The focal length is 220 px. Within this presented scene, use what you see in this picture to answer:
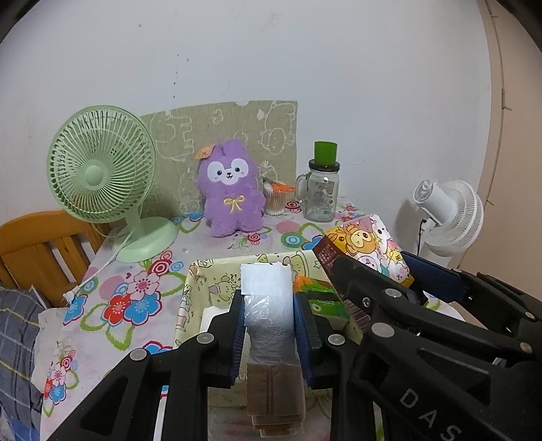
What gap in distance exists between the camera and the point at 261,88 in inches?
18.53

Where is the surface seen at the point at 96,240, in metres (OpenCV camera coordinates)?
(-0.488, 0.043, 0.479)

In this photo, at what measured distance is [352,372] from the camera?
50 millimetres

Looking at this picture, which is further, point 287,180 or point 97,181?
point 287,180

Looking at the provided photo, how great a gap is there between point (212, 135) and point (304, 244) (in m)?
0.34

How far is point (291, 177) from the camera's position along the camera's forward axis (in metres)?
0.60

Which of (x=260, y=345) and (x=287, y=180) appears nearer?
(x=260, y=345)

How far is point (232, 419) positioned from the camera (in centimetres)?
16.3

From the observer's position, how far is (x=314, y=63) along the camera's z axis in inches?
18.06

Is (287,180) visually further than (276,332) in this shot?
Yes

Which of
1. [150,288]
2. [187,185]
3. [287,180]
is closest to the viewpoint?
[150,288]

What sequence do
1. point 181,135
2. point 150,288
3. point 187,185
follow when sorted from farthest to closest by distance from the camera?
point 187,185, point 181,135, point 150,288

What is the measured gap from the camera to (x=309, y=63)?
0.46 meters

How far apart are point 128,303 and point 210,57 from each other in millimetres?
540

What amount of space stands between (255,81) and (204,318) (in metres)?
0.50

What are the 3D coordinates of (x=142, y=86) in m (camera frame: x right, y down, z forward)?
(-0.299, -0.324, 0.390)

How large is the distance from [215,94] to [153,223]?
34.4 centimetres

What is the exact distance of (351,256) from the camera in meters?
0.11

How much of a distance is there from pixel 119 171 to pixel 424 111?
0.89m

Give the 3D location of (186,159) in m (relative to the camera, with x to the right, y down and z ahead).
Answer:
(-0.208, -0.155, 0.510)

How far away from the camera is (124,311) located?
28.7cm

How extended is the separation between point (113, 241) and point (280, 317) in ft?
1.79

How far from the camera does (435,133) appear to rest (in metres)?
0.63
